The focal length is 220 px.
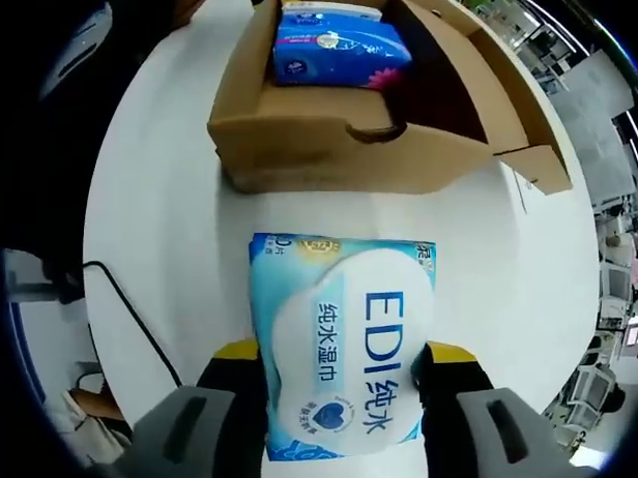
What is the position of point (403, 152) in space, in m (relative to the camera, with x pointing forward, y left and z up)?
(0.108, -0.046, 0.048)

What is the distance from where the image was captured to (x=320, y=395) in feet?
0.23

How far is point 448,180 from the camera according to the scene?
0.460 ft

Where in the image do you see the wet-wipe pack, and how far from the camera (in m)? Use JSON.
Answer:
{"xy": [343, 350], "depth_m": 0.074}

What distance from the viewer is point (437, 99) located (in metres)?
0.13

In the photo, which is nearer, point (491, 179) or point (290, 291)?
point (290, 291)

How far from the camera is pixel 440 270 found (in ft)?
0.57

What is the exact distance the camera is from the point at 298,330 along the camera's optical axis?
2.90 inches

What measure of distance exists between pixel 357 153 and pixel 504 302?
0.23 meters

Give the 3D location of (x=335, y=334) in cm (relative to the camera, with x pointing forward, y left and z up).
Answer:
(7.4, -0.6, -3.5)

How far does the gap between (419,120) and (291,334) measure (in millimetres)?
188

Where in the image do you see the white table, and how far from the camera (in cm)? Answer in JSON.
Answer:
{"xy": [154, 231], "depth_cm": 15.8}

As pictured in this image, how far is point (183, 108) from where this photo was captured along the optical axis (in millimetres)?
178

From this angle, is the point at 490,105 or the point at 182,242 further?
the point at 182,242

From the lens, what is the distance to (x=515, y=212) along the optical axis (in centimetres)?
19.5

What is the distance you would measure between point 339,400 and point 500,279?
8.80 inches

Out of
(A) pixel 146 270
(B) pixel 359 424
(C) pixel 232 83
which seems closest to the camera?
(B) pixel 359 424

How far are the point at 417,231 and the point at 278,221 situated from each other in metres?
0.12

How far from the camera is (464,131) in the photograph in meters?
0.11
